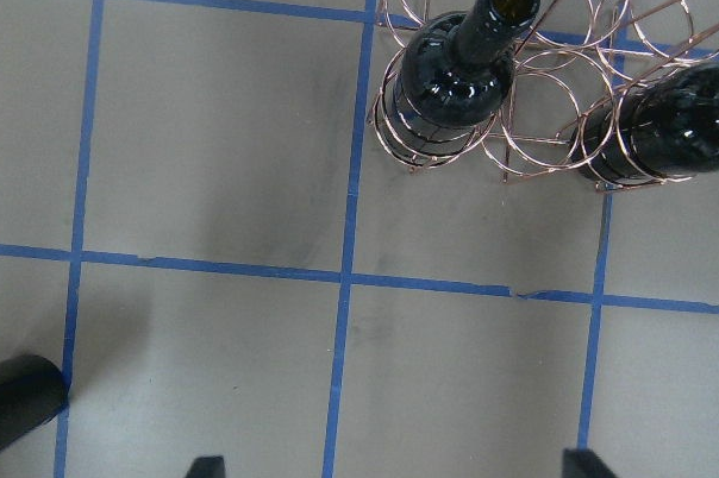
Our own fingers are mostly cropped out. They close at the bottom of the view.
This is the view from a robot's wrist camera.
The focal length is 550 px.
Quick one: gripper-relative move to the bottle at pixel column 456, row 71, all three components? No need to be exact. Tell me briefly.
5 cm to the right, 16 cm up and 19 cm forward.
